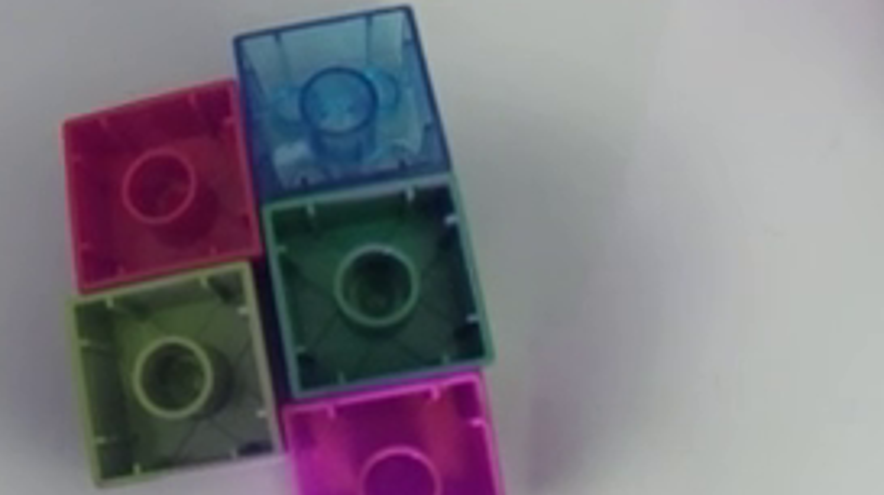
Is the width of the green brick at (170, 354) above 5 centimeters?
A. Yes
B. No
B
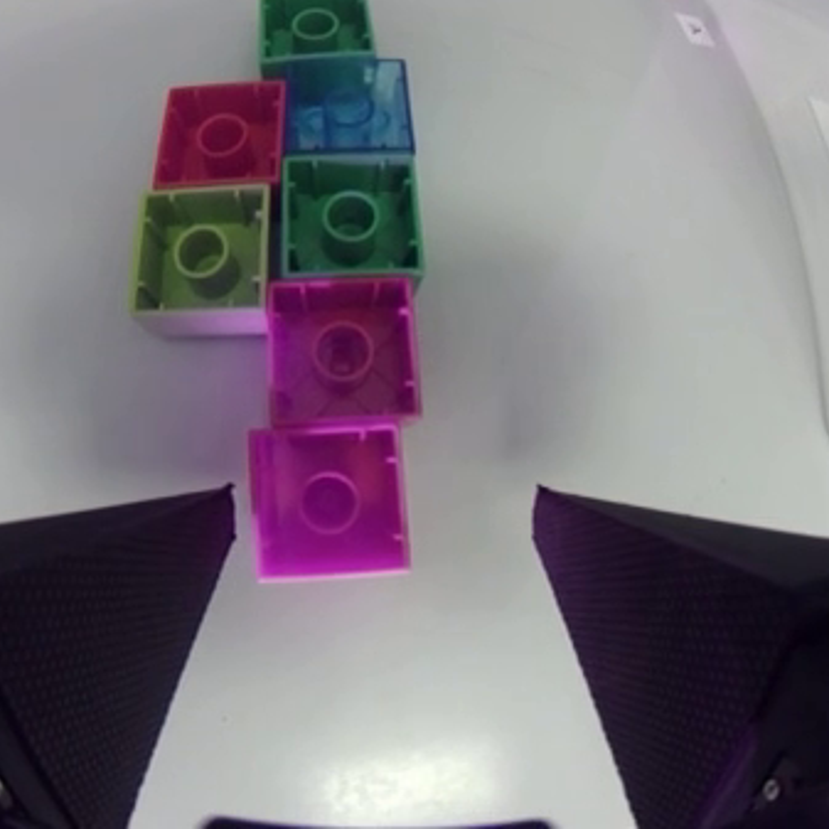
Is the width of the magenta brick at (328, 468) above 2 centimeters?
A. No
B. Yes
B
